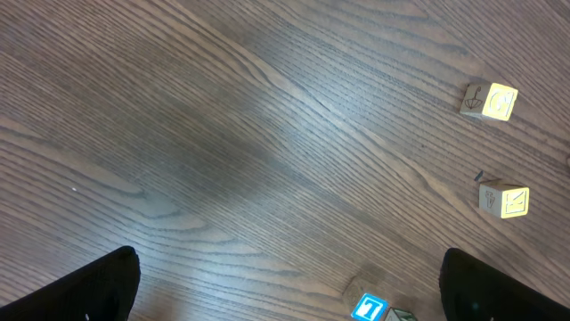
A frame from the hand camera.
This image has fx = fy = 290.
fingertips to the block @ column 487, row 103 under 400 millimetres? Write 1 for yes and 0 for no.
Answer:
1
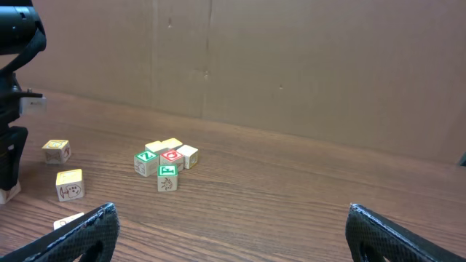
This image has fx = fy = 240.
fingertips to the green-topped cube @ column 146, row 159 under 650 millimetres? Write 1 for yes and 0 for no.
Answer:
1
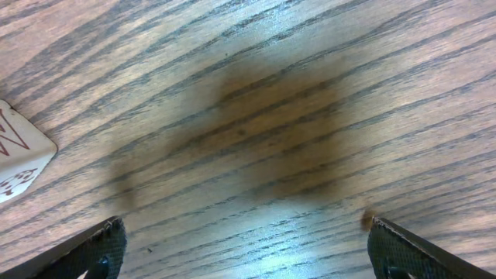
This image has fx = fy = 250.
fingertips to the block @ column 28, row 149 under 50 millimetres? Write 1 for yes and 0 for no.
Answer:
0
